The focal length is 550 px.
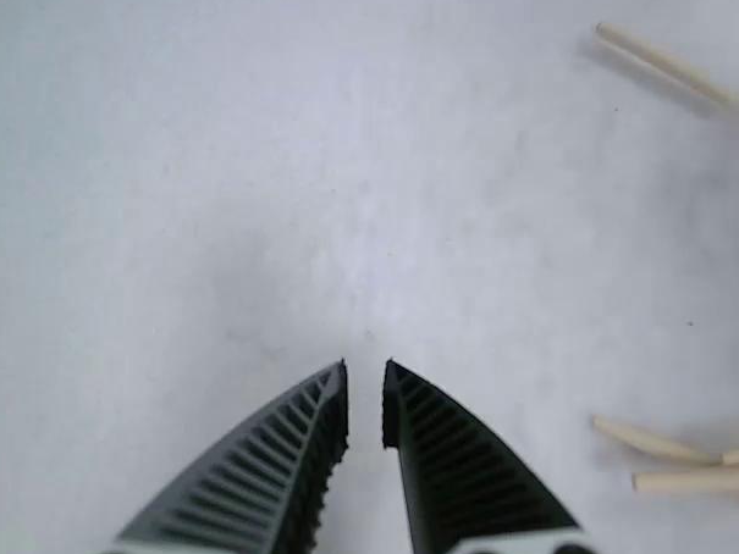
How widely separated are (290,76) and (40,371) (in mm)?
164

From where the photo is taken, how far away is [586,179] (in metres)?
0.18

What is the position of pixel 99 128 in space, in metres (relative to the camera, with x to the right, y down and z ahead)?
(-0.132, -0.073, 0.274)

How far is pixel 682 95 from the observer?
0.581 ft

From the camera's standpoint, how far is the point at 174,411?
8.09 inches

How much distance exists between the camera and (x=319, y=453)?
10.6 centimetres

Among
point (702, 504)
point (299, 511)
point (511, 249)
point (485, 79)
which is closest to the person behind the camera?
point (299, 511)

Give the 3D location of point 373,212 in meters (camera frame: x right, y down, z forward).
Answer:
(0.001, -0.024, 0.204)

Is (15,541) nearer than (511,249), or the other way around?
(511,249)

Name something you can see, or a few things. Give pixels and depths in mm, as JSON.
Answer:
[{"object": "smooth white table", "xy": [231, 167], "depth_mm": 236}]

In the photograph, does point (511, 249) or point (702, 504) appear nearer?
point (702, 504)

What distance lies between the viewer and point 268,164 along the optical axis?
22.9 centimetres

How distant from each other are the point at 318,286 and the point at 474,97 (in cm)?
9.1

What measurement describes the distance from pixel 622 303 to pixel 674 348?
0.02 m

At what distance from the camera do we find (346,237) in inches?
8.05

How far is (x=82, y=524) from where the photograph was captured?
0.667ft

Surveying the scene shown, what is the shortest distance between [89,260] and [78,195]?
38 millimetres

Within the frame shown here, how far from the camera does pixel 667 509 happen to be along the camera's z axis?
142mm
